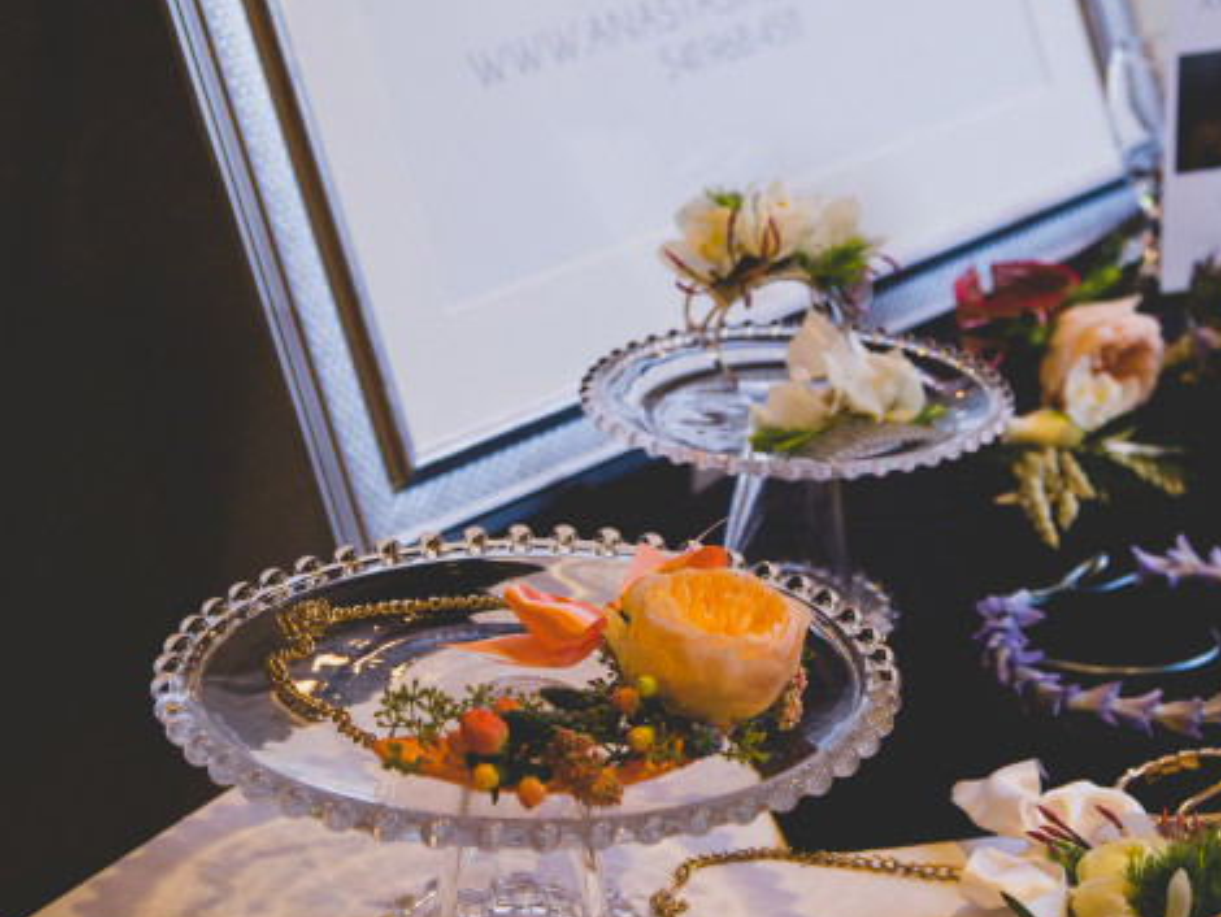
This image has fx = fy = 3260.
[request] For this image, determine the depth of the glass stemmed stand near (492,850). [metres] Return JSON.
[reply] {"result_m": 0.833}
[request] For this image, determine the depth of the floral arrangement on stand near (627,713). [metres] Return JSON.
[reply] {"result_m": 0.808}
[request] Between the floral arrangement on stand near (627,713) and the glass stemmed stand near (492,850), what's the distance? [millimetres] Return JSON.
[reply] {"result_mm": 58}
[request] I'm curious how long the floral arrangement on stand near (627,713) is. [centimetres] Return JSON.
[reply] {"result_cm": 12.7}
